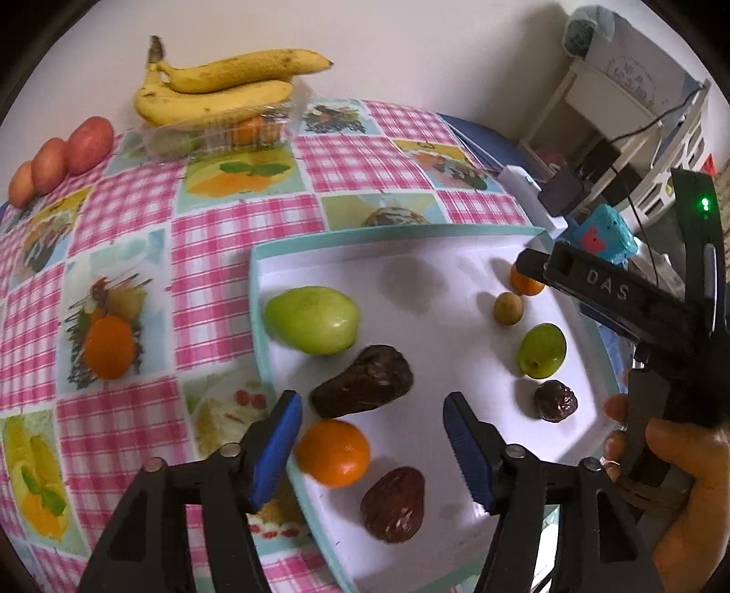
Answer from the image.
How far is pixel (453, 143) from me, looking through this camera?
13.9 inches
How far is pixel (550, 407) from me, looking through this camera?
6.8 inches
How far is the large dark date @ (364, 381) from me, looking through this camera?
4.7 inches
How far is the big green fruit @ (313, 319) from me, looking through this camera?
5.6 inches
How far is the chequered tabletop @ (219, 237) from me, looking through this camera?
7.2 inches
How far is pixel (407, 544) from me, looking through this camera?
5.2 inches
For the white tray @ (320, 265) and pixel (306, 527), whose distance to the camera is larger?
the white tray @ (320, 265)
